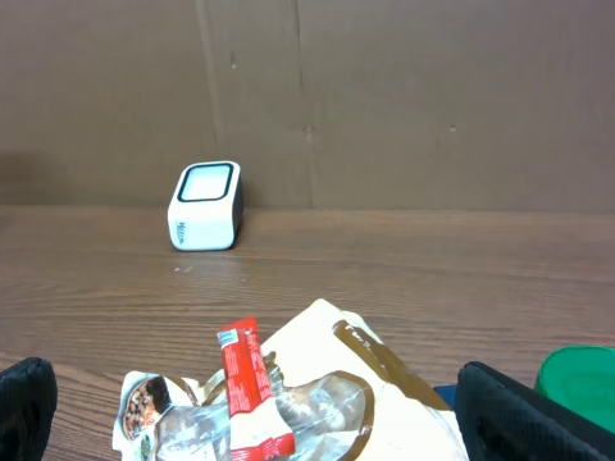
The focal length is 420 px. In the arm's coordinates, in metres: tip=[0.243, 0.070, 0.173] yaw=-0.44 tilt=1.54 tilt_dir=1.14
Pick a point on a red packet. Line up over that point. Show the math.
Red packet: at (263, 441)
Going straight down, the gripper lands: below the picture
Error right in the picture ≈ -0.012 m
Error up in the picture ≈ 0.071 m
Picture right, in the arm's axes = (cos(yaw), sin(yaw)) = (cos(-0.44), sin(-0.44)) = (0.905, -0.426)
Picture up, in the arm's axes = (-sin(yaw), cos(yaw)) = (0.426, 0.905)
Move = error right · picture right + error up · picture up = -0.012 · (0.905, -0.426) + 0.071 · (0.426, 0.905) = (0.019, 0.069) m
Goal = tip + move = (0.243, 0.070) + (0.019, 0.069) = (0.262, 0.139) m
Length of the move = √(0.019² + 0.069²) = 0.072 m
Lined up already (within 0.02 m)? 0.072 ≥ 0.02, so no
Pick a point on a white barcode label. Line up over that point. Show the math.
White barcode label: at (228, 337)
Going straight down, the gripper lands: below the picture
Error right in the picture ≈ -0.042 m
Error up in the picture ≈ 0.181 m
Picture right, in the arm's axes = (cos(yaw), sin(yaw)) = (cos(-0.44), sin(-0.44)) = (0.905, -0.426)
Picture up, in the arm's axes = (-sin(yaw), cos(yaw)) = (0.426, 0.905)
Move = error right · picture right + error up · picture up = -0.042 · (0.905, -0.426) + 0.181 · (0.426, 0.905) = (0.039, 0.182) m
Goal = tip + move = (0.243, 0.070) + (0.039, 0.182) = (0.282, 0.252) m
Length of the move = √(0.039² + 0.182²) = 0.186 m
Lined up already (within 0.02 m)? 0.186 ≥ 0.02, so no
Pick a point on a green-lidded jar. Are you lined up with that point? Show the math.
Green-lidded jar: at (610, 384)
Going straight down, the gripper lands: below the picture
Error right in the picture ≈ 0.159 m
Error up in the picture ≈ 0.078 m
Picture right, in the arm's axes = (cos(yaw), sin(yaw)) = (cos(-0.44), sin(-0.44)) = (0.905, -0.426)
Picture up, in the arm's axes = (-sin(yaw), cos(yaw)) = (0.426, 0.905)
Move = error right · picture right + error up · picture up = 0.159 · (0.905, -0.426) + 0.078 · (0.426, 0.905) = (0.177, 0.003) m
Goal = tip + move = (0.243, 0.070) + (0.177, 0.003) = (0.420, 0.073) m
Length of the move = √(0.177² + 0.003²) = 0.177 m
Lined up (within 0.02 m)? 0.177 ≥ 0.02, so no
